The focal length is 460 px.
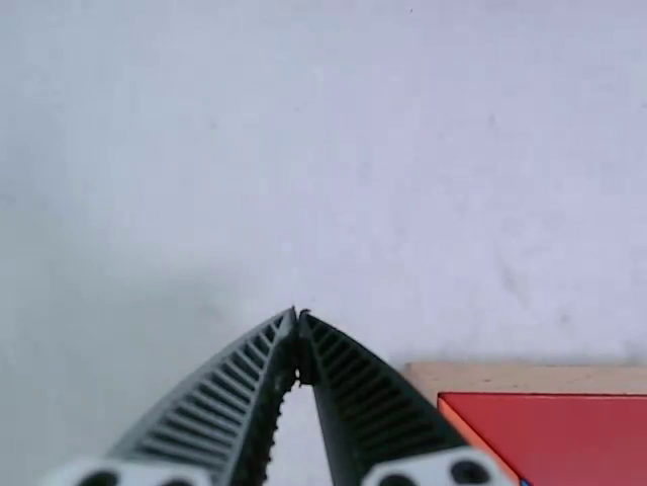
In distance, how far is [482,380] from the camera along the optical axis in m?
0.158

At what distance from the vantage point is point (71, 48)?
0.203 meters

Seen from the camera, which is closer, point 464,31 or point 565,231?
point 565,231

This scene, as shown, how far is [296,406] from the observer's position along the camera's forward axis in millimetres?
159

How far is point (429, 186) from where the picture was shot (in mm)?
188

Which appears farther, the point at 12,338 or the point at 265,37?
the point at 265,37

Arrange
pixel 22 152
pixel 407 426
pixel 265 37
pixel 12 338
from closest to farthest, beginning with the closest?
pixel 407 426
pixel 12 338
pixel 22 152
pixel 265 37

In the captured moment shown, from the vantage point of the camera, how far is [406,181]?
0.617ft

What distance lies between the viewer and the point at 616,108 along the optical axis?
202 mm

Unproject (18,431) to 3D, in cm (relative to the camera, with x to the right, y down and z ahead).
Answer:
(-10.3, 6.2, 15.4)

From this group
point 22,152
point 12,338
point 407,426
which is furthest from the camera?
point 22,152

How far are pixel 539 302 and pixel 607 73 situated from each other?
115 mm

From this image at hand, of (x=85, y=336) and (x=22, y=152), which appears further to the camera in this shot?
(x=22, y=152)

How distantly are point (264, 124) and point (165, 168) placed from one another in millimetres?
45

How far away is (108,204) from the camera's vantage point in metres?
0.181

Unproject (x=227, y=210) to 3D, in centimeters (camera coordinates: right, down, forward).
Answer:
(-3.8, -1.4, 18.1)

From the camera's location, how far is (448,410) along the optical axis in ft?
0.513

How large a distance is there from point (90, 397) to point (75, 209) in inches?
2.83

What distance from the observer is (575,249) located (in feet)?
0.594

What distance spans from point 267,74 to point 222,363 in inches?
5.66

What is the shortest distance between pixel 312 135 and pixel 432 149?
0.051m

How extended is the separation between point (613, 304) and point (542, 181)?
5.5 cm

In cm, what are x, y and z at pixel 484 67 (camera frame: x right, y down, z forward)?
(7.2, -8.1, 20.7)
